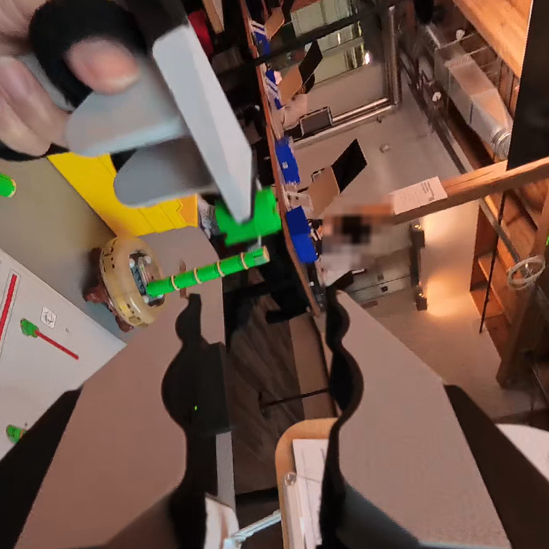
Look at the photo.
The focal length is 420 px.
How much depth separates the open instruction booklet seen at 20,354 from the green bamboo stalk seen at 206,270? Tell me briefly.
=> By about 11.5 centimeters.
Tell me which of the point at 509,130 and the point at 49,332 is more distant from the lens. Tell me briefly.
=> The point at 509,130 is the more distant one.
Where along the depth axis is the point at 383,434, counting from the camera? Tell me briefly.
=> Estimated at 7.8 centimeters.
which one is more distant the point at 45,136 or the point at 273,382
Tell me briefly.
=> The point at 273,382 lies farther out.
From the camera, how far is the point at 81,498? Tell me briefly.
=> It's roughly 6.4 centimeters from the lens.
What is the direct line distance between the open instruction booklet seen at 20,354 and the point at 383,434? Tell me briefly.
=> 33.0 centimeters
Give me the range from the camera to the point at 335,511. Tell me briefly.
=> Estimated at 6.7 centimeters.
Using depth, how far is the green bamboo stalk seen at 206,270 from the point at 509,130? Tell me briefly.
=> ~468.0 centimeters
